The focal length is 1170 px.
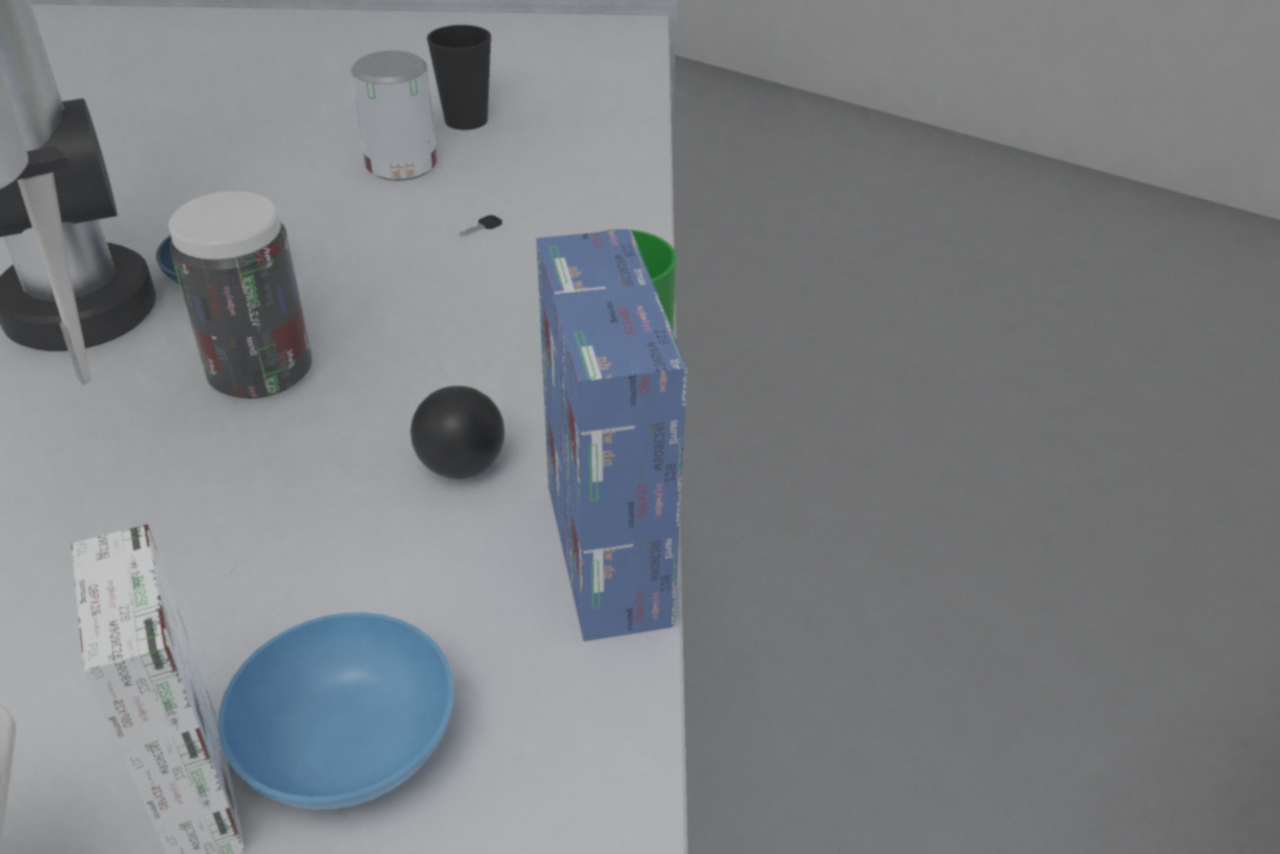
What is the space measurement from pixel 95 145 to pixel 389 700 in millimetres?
513

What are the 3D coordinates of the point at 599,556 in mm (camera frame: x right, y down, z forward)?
(-24, 76, 692)

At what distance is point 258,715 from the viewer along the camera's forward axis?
0.675 m

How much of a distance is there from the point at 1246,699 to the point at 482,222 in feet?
4.278

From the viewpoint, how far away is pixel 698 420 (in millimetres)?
2154

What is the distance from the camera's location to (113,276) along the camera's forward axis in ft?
3.249

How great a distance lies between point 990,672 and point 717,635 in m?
0.401

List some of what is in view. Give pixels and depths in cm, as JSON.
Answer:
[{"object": "box", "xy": [612, 430], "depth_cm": 63.3}, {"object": "can", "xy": [394, 114], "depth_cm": 114.8}]

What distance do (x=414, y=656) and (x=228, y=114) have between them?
2.773 feet

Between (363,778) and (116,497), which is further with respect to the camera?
(116,497)

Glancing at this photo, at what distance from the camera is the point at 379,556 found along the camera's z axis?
794 mm

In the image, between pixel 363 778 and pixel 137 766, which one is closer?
pixel 137 766

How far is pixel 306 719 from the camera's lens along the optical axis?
68.7cm

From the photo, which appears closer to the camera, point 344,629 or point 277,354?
point 344,629

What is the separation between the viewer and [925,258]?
2599 mm

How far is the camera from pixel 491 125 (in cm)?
129.9

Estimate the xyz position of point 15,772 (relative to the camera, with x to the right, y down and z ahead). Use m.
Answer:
(-0.351, 0.194, 0.661)

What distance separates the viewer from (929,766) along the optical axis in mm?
1593
